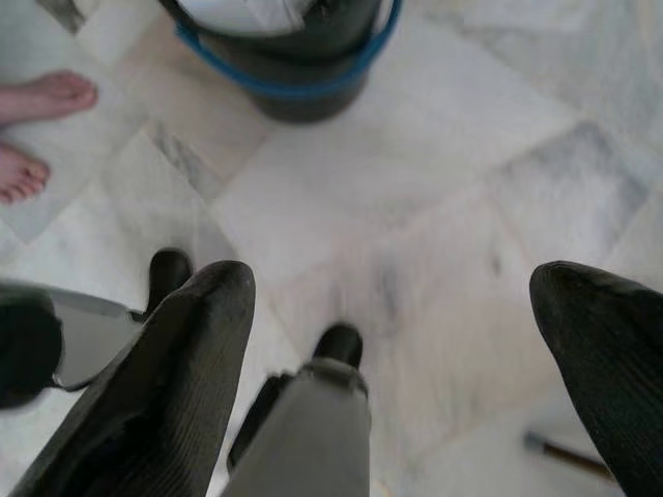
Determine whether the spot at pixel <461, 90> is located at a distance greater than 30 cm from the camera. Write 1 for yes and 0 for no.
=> 1
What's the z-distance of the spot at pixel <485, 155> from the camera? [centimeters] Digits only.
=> 65.3
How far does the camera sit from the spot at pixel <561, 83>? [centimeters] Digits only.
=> 65.1
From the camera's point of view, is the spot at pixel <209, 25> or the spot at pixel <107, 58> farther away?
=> spot at pixel <107, 58>
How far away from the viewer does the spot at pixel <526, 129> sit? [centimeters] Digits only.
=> 65.2
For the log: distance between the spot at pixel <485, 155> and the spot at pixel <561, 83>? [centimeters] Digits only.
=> 16.4
